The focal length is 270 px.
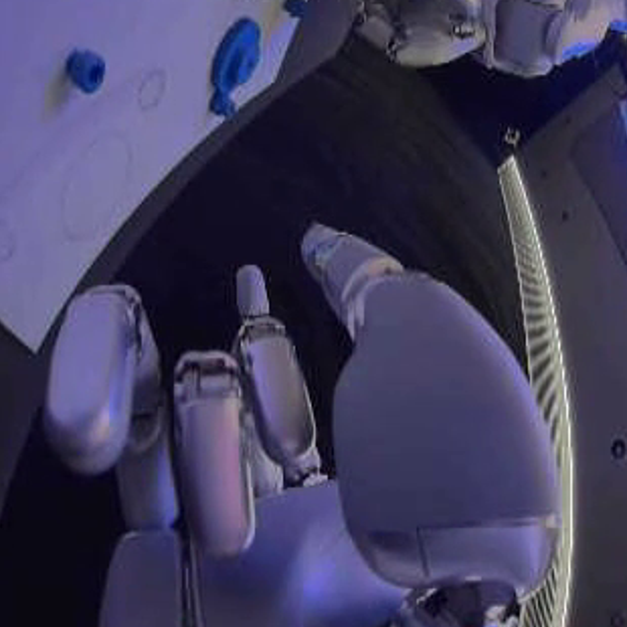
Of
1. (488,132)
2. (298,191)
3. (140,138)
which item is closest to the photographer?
(140,138)

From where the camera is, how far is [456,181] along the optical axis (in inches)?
56.69

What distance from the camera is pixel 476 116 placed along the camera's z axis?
6.392 feet

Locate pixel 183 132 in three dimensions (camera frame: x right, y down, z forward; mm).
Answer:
(-122, -135, 217)

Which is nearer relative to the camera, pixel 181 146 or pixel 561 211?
pixel 181 146

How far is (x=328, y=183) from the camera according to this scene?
92.4 centimetres

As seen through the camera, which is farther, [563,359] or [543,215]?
[543,215]

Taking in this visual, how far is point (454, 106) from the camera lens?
1.980m

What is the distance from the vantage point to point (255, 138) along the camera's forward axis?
831 millimetres

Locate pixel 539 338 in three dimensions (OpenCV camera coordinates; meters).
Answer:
(1.267, 0.105, 1.207)

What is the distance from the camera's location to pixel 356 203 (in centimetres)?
95.9

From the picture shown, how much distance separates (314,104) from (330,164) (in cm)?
28.3

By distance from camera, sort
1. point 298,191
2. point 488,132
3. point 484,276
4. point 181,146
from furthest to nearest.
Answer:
point 488,132 > point 484,276 > point 298,191 > point 181,146

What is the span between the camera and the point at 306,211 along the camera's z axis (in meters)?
0.846

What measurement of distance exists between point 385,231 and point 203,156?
2.590 feet

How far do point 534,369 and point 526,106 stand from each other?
1.905 m

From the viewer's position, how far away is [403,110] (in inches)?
55.34

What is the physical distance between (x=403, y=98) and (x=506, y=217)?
1.102 metres

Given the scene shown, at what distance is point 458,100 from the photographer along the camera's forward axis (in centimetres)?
193.5

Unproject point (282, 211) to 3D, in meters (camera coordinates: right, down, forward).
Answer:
(-0.096, -0.249, 0.806)

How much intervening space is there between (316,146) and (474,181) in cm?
131.2

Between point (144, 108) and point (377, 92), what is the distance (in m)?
1.548

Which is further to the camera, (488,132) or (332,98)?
(488,132)
